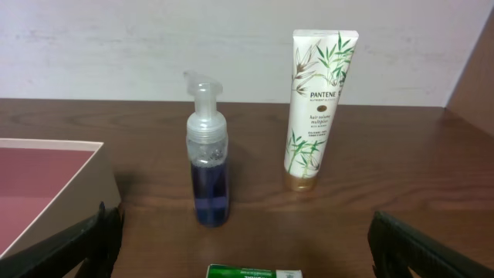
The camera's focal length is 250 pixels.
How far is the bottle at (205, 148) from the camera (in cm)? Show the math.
Real size ≈ 4.0 cm
Endpoints: (188, 149), (227, 148)
Size in pixels = √((227 − 188)² + (149 − 148)²) = 39 px
Depth = focal length × real size ÷ size in pixels = 250 × 4.0 ÷ 39 = 25.6 cm
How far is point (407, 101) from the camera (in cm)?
62.3
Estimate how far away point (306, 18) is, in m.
0.52
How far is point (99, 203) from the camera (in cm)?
27.4
